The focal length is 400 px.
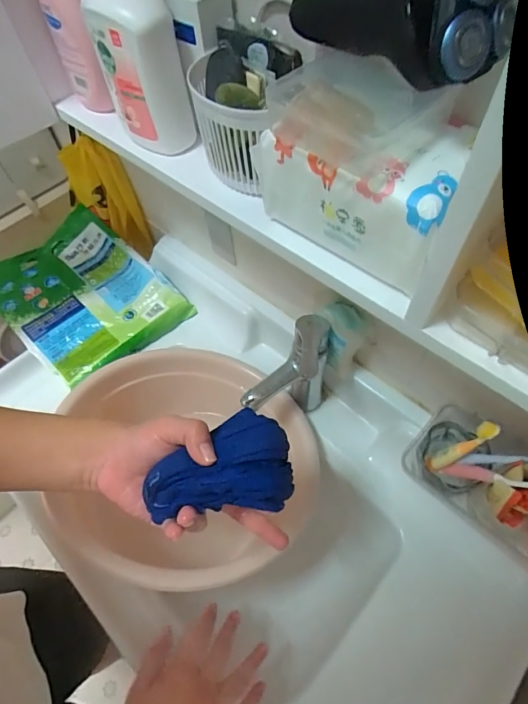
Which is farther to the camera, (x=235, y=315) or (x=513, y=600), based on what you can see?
(x=235, y=315)

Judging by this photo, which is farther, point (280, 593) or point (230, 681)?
point (280, 593)

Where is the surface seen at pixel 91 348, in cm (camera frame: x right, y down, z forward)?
(-30.0, -0.6, 70.1)

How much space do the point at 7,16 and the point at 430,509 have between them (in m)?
0.754

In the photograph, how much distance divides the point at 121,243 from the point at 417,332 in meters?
0.646

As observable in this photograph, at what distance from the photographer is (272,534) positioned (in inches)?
14.71

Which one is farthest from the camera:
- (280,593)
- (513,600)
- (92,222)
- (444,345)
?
(92,222)

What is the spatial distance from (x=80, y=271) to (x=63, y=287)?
1.97 inches

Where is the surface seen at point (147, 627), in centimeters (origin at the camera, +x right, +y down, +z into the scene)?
(-14.5, 34.0, 49.9)

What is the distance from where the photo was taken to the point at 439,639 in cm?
48.4

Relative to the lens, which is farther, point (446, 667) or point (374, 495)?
point (374, 495)

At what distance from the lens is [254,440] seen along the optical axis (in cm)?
32.9

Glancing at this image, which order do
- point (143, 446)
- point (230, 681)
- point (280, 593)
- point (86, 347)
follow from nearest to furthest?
point (143, 446)
point (230, 681)
point (280, 593)
point (86, 347)

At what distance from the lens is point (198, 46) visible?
0.363 metres

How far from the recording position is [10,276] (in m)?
0.746

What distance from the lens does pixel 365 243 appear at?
30.0 cm

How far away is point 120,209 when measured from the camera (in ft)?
2.538

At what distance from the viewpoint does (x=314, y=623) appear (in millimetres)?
546

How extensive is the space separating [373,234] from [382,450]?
405 mm

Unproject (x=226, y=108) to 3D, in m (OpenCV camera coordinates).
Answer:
(-0.029, -0.188, 0.313)

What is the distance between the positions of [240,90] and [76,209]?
62.8cm

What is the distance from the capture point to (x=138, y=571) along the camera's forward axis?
0.417 meters

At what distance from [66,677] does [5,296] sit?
69.4 cm
